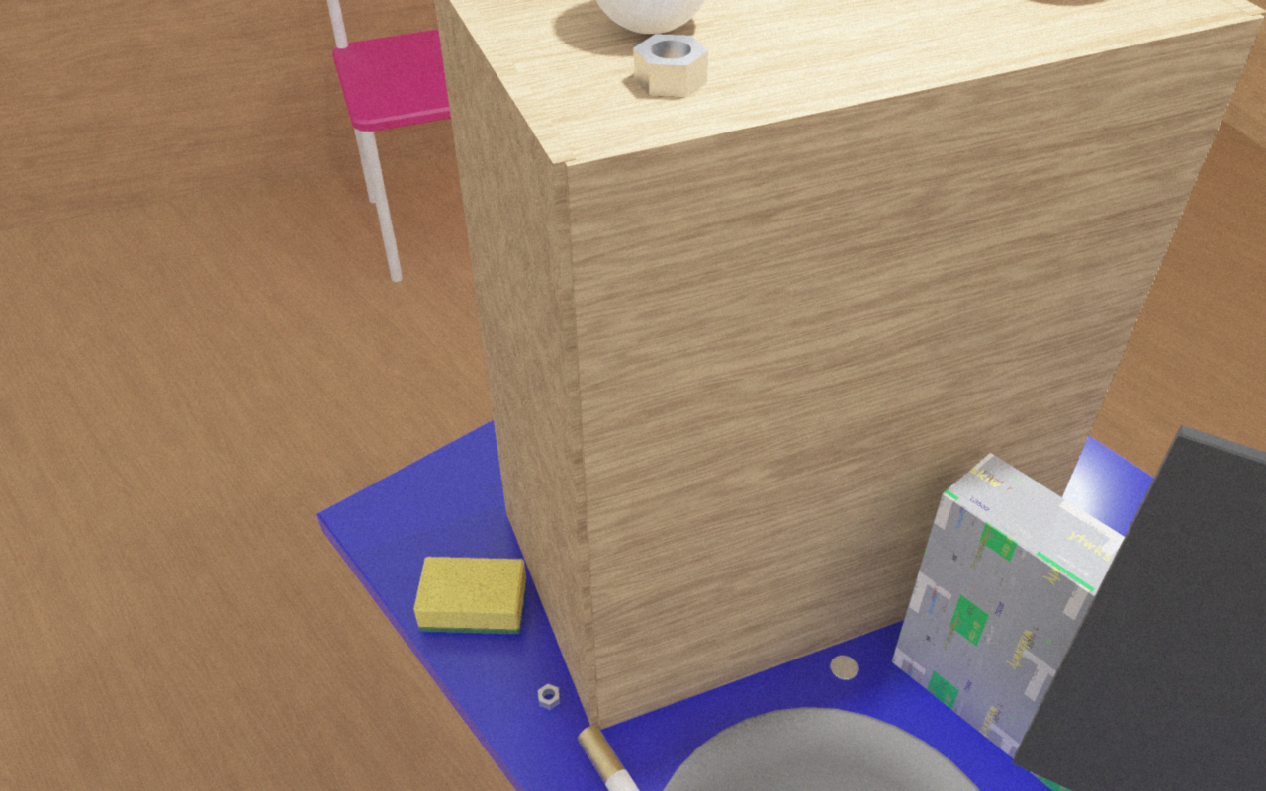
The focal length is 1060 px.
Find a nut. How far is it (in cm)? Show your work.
Position in the image: (671, 65)
Edge pixels: (634, 66), (707, 66)
Apparent size = 707 - 634 = 73 px
Actual size: about 3.6 cm
Distance from the camera = focal length * actual size / apparent size = 1060 * 3.6 / 73 = 52.3 cm
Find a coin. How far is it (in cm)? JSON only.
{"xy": [844, 667], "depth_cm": 86.7}
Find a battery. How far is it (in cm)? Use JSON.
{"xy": [605, 760], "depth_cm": 79.4}
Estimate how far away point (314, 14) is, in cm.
278.4
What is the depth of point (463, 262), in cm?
278.2
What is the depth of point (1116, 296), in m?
0.705
